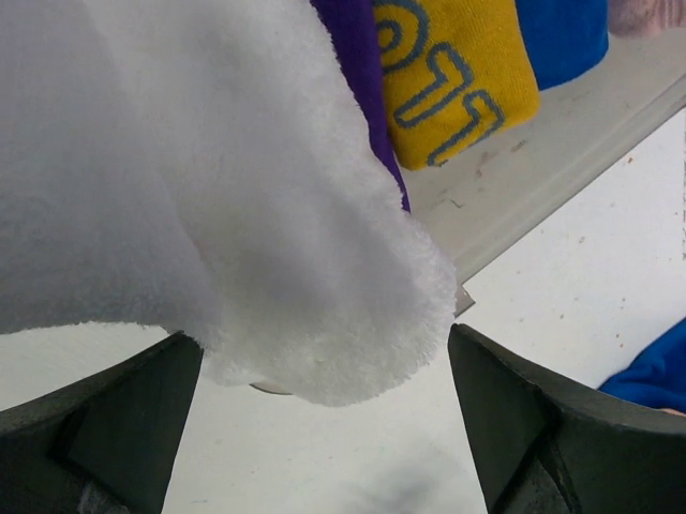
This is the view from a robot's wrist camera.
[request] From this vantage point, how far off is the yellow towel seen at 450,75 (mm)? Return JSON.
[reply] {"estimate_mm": 214}
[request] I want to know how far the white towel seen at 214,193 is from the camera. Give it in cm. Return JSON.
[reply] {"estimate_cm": 13.2}
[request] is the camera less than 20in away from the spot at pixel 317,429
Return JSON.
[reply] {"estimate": true}
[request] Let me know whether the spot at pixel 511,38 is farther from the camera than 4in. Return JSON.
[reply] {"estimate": true}
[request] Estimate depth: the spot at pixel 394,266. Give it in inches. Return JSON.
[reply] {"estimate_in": 6.2}
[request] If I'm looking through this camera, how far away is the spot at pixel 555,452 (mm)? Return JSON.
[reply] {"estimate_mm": 75}
